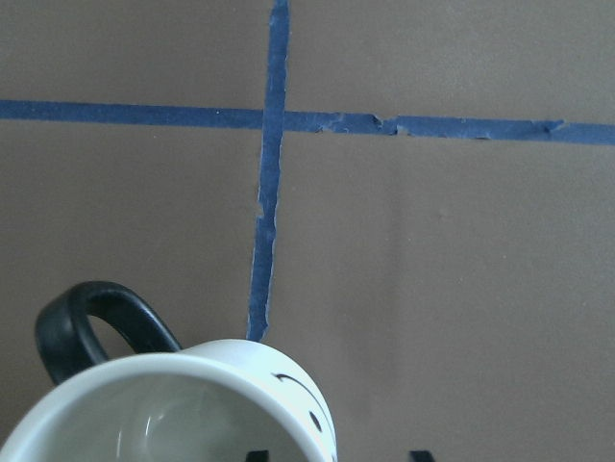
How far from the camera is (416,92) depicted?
8.36 inches

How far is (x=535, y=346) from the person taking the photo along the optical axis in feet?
0.644

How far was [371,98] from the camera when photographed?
8.39 inches

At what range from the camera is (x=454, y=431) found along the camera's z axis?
194mm

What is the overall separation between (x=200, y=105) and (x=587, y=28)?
0.623ft

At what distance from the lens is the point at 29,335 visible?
0.208m

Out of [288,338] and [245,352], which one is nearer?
[245,352]

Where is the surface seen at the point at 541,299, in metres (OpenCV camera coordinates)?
(0.104, 0.030, 0.199)

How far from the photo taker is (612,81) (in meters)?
0.209

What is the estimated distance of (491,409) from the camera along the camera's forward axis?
0.638ft

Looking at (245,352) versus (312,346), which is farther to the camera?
(312,346)

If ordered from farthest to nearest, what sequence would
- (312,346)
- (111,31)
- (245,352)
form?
(111,31)
(312,346)
(245,352)

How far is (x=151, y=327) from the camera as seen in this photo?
7.11 inches

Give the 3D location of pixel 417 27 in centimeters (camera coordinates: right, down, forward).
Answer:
(5.3, -10.0, 21.6)

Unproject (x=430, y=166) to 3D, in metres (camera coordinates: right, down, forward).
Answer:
(0.058, -0.031, 0.208)

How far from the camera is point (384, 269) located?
203 mm

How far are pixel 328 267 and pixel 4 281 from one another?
0.505 feet

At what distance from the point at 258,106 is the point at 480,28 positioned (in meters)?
0.113

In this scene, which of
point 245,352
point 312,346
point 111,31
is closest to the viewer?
point 245,352

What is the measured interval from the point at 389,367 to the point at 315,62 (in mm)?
147

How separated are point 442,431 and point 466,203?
102mm

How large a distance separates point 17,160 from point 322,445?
195mm

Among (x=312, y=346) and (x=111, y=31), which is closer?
(x=312, y=346)
